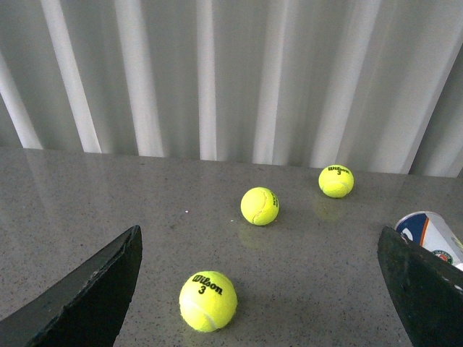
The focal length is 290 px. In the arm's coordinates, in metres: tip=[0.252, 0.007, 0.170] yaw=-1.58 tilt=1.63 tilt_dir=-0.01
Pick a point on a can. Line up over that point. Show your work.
Can: pixel (430, 234)
Where the gripper would land: below the picture
Gap right in the picture ≈ 0.243 m
Gap up in the picture ≈ 0.204 m
Picture right, in the arm's axes = (cos(yaw), sin(yaw)) = (cos(-1.58), sin(-1.58)) = (-0.009, -1.000)
Picture up, in the arm's axes = (-sin(yaw), cos(yaw)) = (1.000, -0.009)
Move = gap right × picture right + gap up × picture up = 0.243 × (-0.009, -1.000) + 0.204 × (1.000, -0.009) = (0.202, -0.245) m
Target = tip + move = (0.252, 0.007) + (0.202, -0.245) = (0.454, -0.238) m
Length of the move = √(0.202² + (-0.245)²) = 0.318 m
Lined up already (within 0.02 m)? 0.318 ≥ 0.02, so no
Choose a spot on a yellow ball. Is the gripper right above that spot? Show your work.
Yellow ball: pixel (207, 301)
Where the gripper would land: below the picture
Gap right in the picture ≈ -0.029 m
Gap up in the picture ≈ 0.145 m
Picture right, in the arm's axes = (cos(yaw), sin(yaw)) = (cos(-1.58), sin(-1.58)) = (-0.009, -1.000)
Picture up, in the arm's axes = (-sin(yaw), cos(yaw)) = (1.000, -0.009)
Move = gap right × picture right + gap up × picture up = -0.029 × (-0.009, -1.000) + 0.145 × (1.000, -0.009) = (0.145, 0.028) m
Target = tip + move = (0.252, 0.007) + (0.145, 0.028) = (0.397, 0.035) m
Length of the move = √(0.145² + 0.028²) = 0.148 m
Lined up (within 0.02 m)? 0.148 ≥ 0.02, so no
